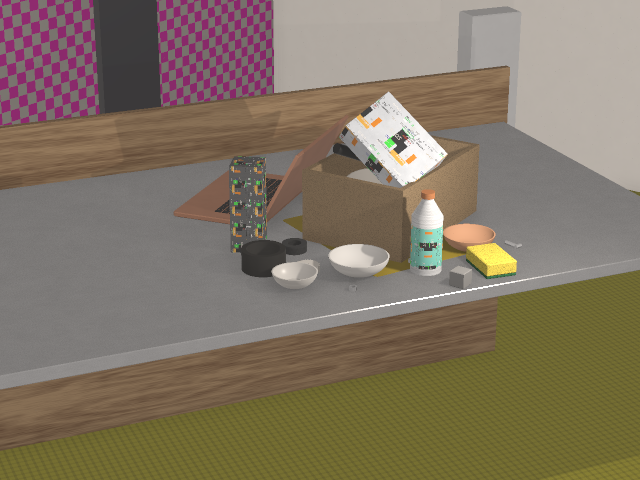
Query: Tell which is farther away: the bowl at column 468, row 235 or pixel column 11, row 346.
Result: It's the bowl at column 468, row 235.
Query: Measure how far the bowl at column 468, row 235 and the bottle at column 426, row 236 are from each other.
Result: It comes to 0.8 feet.
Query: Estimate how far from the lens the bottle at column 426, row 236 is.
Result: About 10.1 feet from the camera.
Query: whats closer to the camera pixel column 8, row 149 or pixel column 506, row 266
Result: Pixel column 506, row 266, by the look of it.
